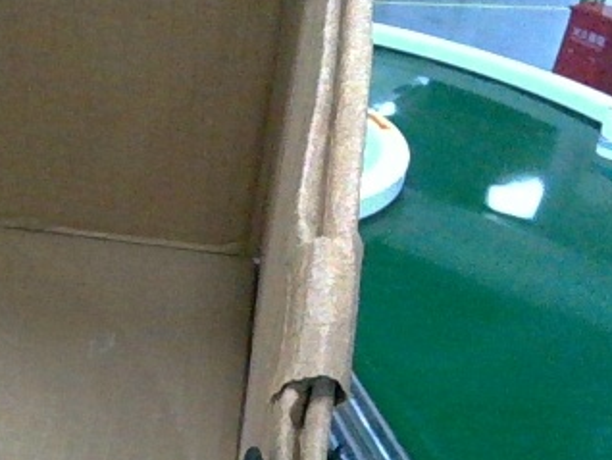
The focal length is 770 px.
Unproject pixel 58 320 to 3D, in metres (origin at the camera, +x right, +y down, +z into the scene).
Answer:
(-0.102, 0.037, 0.306)

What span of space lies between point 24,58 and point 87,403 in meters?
0.129

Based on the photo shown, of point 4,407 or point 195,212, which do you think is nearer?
point 4,407

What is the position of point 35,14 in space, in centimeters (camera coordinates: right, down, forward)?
(-8.9, -7.1, 25.1)

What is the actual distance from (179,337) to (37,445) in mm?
71

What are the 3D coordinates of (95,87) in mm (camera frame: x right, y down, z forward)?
(-75, -51, 273)

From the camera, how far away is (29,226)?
0.332 meters

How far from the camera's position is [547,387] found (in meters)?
0.727

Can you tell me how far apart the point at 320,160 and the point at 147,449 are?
19.0cm

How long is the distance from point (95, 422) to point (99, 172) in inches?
3.92

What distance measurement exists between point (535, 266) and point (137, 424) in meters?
0.744

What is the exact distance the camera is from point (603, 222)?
1.093 metres

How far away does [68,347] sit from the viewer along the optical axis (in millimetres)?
300

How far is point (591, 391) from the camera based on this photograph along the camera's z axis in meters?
0.736

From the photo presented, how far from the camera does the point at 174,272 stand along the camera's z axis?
0.330m

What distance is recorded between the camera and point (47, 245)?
330 millimetres

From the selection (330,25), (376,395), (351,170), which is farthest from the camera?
(376,395)

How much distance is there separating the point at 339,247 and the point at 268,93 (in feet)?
0.576

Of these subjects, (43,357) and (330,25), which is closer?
(330,25)

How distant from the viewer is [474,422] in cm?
66.4

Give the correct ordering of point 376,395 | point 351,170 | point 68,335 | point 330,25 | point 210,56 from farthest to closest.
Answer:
point 376,395 > point 68,335 > point 210,56 > point 330,25 > point 351,170

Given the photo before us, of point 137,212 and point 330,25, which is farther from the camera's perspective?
point 137,212

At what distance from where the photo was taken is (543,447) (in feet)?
2.136
